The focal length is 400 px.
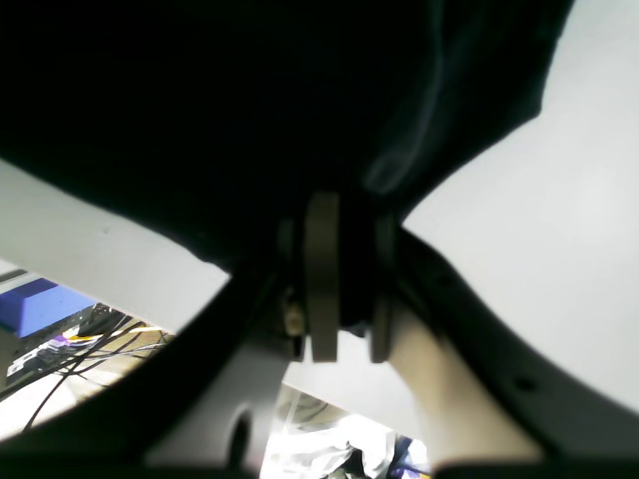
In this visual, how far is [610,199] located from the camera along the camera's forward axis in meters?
0.135

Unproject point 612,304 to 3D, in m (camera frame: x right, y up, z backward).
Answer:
(0.111, -0.025, -0.144)

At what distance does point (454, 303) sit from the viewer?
73 millimetres

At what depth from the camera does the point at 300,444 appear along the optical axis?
78.5 cm

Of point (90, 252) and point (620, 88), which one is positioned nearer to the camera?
point (620, 88)

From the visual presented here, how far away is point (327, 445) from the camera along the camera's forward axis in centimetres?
77.4

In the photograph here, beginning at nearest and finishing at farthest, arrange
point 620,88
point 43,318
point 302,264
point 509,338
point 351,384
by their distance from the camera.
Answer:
1. point 509,338
2. point 302,264
3. point 620,88
4. point 351,384
5. point 43,318

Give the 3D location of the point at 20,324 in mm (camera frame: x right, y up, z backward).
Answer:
(-237, -68, -338)

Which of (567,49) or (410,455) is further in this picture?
(410,455)

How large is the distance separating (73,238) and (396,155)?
0.470 feet

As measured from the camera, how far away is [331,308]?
0.304 ft

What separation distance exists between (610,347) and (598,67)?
0.341ft

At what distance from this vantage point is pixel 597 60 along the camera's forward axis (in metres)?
0.124

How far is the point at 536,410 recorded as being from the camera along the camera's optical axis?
49mm

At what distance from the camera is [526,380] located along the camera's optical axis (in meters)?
0.055

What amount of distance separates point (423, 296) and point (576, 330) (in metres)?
0.112

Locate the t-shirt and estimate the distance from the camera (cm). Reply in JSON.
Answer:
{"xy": [206, 110], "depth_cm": 13.2}

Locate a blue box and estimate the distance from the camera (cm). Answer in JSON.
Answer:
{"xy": [32, 307], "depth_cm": 33.6}

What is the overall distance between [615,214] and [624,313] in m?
0.039
